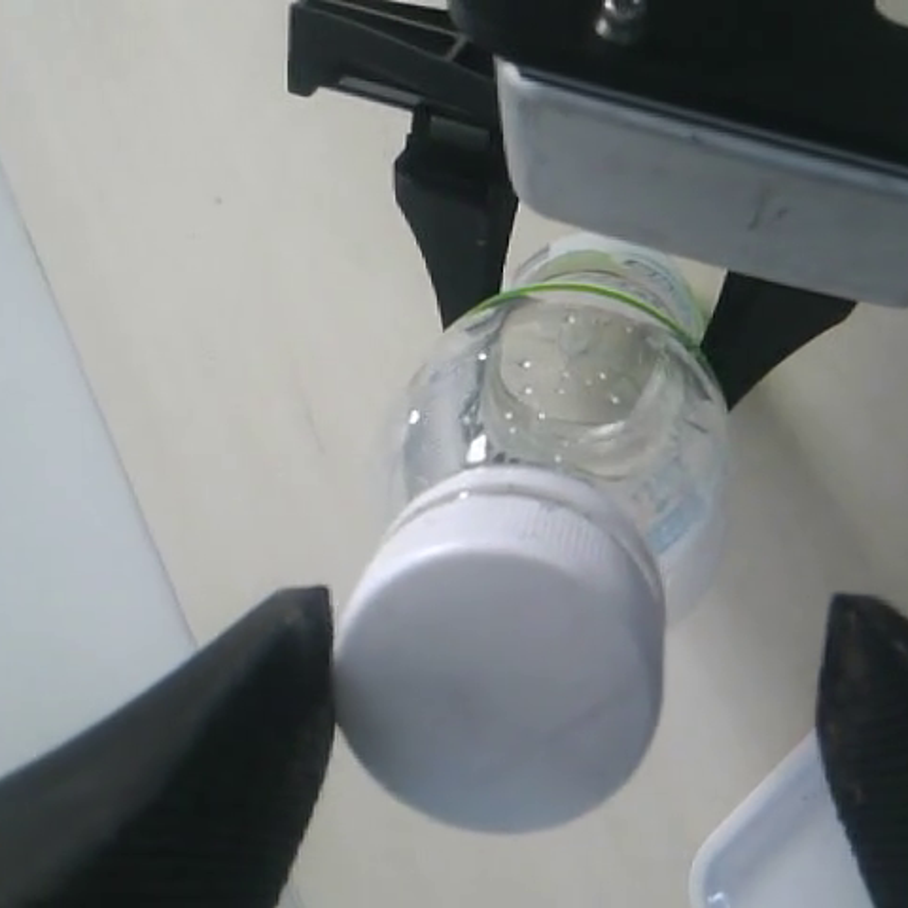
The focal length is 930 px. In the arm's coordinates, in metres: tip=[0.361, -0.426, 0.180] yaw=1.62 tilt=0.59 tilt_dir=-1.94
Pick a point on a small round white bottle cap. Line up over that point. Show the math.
Small round white bottle cap: at (502, 632)
Where the gripper would land: (589, 660)
Gap right in the image ≈ -0.001 m
Gap up in the image ≈ 0.010 m
Image right, in the arm's axes = (cos(yaw), sin(yaw)) = (cos(1.62), sin(1.62)) = (-0.049, 0.999)
Image up, in the arm's axes = (-sin(yaw), cos(yaw)) = (-0.999, -0.049)
Move = gap right * image right + gap up * image up = -0.001 * (-0.049, 0.999) + 0.010 * (-0.999, -0.049) = (-0.010, -0.001) m
New position = tip + move = (0.361, -0.426) + (-0.010, -0.001) = (0.351, -0.427) m
Length of the move = sqrt((-0.010)^2 + (-0.001)^2) = 0.010 m
Lined up before the move (within 0.02 m)? 0.010 < 0.02, so yes
